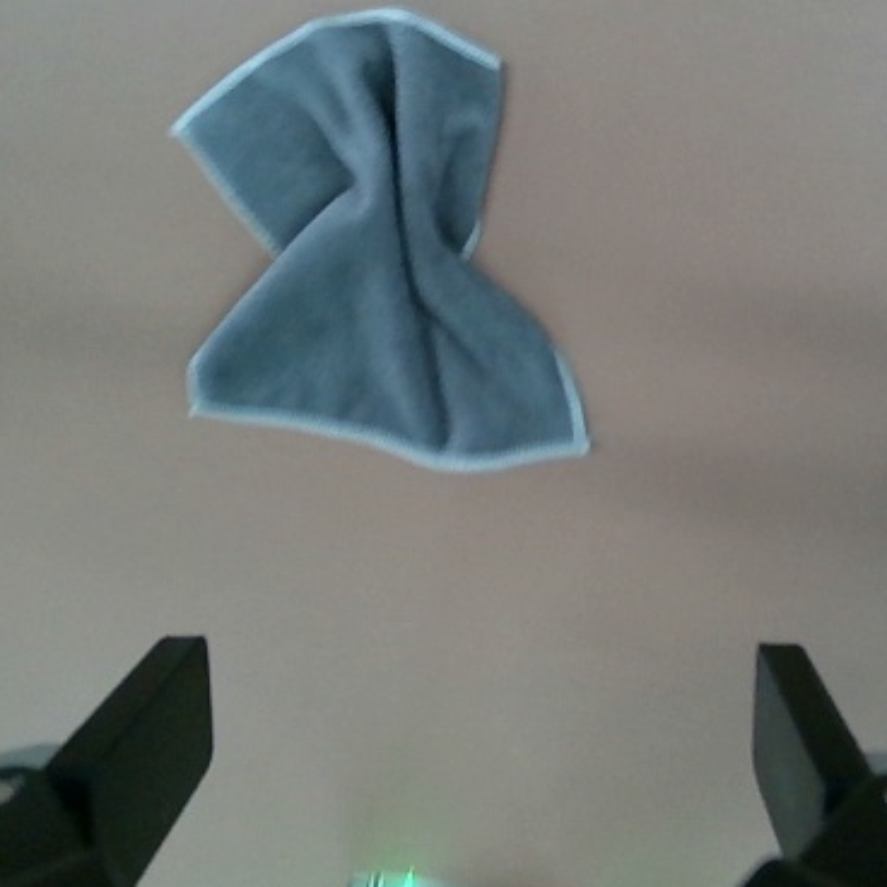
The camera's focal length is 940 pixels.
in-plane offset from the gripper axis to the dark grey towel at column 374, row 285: left: 7.7 centimetres, up: 4.3 centimetres
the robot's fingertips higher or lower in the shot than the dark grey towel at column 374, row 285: lower
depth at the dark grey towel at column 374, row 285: 47.5 centimetres
